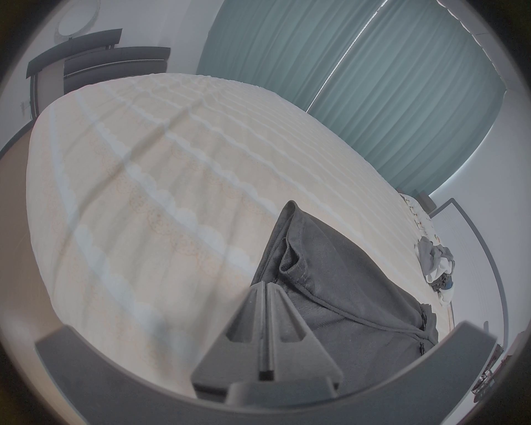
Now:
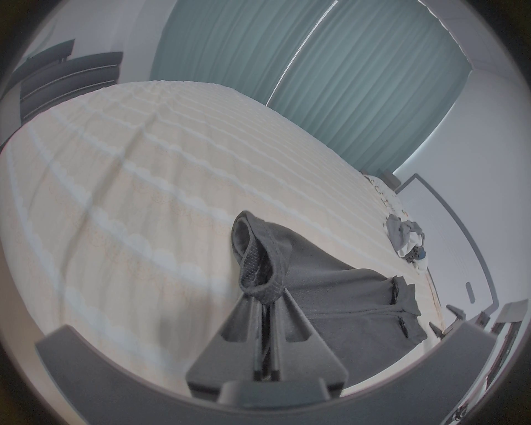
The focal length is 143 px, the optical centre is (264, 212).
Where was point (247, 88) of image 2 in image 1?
[289, 95]
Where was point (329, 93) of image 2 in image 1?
[370, 105]
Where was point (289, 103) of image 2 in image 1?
[329, 112]
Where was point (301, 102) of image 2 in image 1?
[341, 112]
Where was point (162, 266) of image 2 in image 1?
[182, 224]
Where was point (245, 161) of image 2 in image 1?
[282, 152]
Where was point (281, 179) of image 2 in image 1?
[316, 175]
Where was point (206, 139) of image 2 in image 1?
[246, 128]
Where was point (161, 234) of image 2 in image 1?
[189, 195]
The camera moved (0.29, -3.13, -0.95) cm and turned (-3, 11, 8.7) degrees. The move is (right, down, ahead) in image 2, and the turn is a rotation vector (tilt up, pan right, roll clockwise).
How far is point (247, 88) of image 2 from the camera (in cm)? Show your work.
Same point in image 1: (289, 95)
Lens distortion: too large to triangulate
Estimated depth ≈ 118.3 cm
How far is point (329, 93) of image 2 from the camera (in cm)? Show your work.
Same point in image 1: (370, 105)
Lens distortion: too large to triangulate
Estimated depth ≈ 107.8 cm
